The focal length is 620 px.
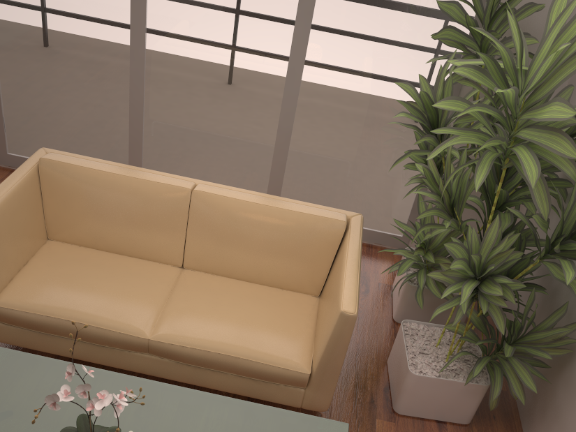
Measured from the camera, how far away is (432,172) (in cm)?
271

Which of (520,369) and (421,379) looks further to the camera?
(421,379)

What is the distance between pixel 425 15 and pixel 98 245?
229cm

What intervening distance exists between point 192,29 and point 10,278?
6.29 ft

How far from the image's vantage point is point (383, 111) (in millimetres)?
4052

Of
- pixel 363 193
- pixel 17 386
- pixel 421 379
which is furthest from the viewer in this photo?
pixel 363 193

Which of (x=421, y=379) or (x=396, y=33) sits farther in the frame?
(x=396, y=33)

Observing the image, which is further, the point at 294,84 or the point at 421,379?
the point at 294,84

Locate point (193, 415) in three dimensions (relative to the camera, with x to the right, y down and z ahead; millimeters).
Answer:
(-354, 748, 2247)

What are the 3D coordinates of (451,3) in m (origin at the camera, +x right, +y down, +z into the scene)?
(0.81, -1.05, 3.21)

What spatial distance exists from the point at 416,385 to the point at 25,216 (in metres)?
2.13

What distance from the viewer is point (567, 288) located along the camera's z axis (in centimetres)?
313

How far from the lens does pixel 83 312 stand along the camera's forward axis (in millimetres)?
2822

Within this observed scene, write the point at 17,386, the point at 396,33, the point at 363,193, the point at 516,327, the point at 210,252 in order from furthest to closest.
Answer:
the point at 363,193
the point at 396,33
the point at 210,252
the point at 516,327
the point at 17,386

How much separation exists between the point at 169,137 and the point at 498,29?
2.20 m

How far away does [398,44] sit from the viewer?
3838mm

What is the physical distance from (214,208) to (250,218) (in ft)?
0.63

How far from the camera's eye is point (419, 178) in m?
3.69

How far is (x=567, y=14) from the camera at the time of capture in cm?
212

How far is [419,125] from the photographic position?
13.3ft

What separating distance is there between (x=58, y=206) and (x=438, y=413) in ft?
7.41

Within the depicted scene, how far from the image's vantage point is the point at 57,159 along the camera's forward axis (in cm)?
317

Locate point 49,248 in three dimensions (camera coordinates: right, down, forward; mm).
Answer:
(-1264, 170, 3240)
